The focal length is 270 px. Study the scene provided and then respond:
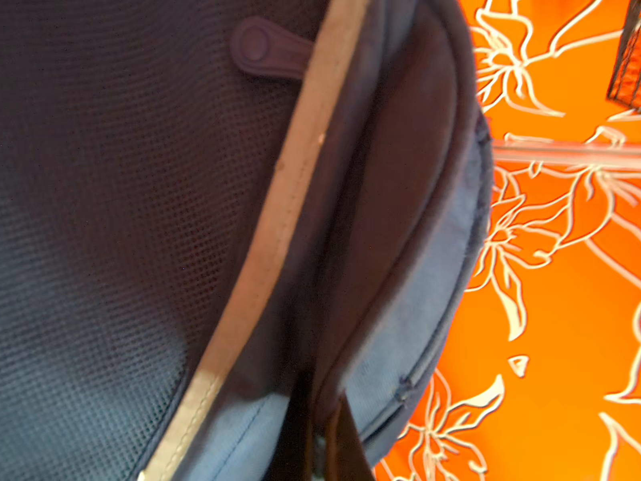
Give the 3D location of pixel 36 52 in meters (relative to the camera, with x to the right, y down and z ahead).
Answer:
(-0.069, -0.043, 0.063)

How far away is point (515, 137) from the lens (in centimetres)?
63.0

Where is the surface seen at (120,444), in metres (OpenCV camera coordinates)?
(-0.061, 0.058, 0.083)

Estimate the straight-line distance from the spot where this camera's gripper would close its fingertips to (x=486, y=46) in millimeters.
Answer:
553

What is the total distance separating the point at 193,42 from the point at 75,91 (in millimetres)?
32

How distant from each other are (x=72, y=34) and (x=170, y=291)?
6.7 cm

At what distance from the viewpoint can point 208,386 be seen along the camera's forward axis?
8.2 cm

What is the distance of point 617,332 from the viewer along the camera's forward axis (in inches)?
19.99

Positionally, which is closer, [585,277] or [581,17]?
[581,17]

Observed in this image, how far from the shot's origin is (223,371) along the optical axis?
8.1 cm

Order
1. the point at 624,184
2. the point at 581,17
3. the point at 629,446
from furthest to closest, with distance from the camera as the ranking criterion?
the point at 624,184 > the point at 629,446 > the point at 581,17

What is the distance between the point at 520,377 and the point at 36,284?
2.468 ft

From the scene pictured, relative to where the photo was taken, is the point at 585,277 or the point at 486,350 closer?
the point at 585,277

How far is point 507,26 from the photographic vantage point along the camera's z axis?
0.394 meters

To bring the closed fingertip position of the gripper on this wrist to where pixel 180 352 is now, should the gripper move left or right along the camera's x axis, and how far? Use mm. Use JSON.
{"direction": "left", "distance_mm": 42}

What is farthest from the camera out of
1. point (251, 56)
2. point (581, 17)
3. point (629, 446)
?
point (629, 446)

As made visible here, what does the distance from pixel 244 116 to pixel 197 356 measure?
0.069 meters

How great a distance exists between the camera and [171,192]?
0.249 ft

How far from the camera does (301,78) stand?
6.7 centimetres

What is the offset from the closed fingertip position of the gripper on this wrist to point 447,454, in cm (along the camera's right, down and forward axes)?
(28.9, 40.5, 53.4)

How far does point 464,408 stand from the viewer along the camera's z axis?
2.061 ft

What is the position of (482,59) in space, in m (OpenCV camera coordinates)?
(0.277, -0.291, 0.460)

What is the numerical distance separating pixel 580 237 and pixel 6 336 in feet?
2.591

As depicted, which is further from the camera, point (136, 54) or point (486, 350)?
point (486, 350)

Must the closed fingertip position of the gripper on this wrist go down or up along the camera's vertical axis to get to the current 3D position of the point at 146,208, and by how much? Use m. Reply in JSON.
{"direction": "up", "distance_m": 0.057}

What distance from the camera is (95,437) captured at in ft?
0.266
